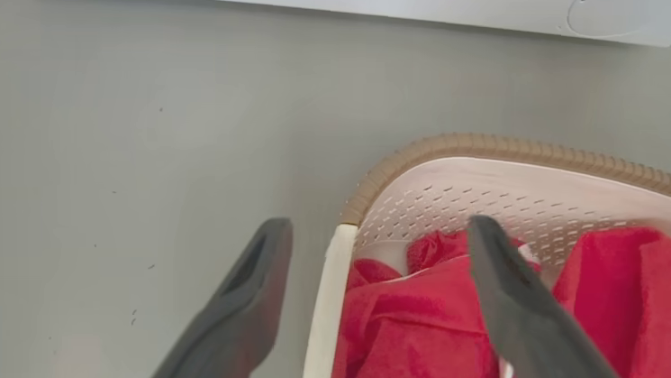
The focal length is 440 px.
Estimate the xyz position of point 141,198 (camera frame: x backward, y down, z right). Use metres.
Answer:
(-0.291, 0.006, -0.122)

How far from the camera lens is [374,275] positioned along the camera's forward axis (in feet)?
0.829

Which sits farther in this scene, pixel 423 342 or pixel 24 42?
pixel 24 42

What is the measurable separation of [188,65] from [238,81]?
0.116 ft

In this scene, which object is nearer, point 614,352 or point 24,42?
point 614,352

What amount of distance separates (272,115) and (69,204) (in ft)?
0.447

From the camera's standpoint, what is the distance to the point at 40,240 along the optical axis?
0.917 feet

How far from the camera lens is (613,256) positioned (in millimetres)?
224

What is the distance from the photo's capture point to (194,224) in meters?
0.290

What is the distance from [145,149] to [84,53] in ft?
0.263

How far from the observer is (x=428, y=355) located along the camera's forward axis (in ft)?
0.699

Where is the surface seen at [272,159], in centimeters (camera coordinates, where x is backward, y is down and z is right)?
(-30.3, -2.1, -4.3)

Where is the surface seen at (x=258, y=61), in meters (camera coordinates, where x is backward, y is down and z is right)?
(-0.319, -0.093, -0.056)

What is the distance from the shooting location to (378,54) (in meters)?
0.327

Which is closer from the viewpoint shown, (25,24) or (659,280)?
(659,280)

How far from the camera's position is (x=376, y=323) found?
8.71 inches

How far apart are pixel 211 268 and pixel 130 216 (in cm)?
6.0

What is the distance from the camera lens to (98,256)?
0.281 meters

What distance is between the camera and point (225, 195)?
11.65 inches

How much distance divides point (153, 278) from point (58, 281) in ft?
0.175

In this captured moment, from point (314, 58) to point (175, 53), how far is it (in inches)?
3.82
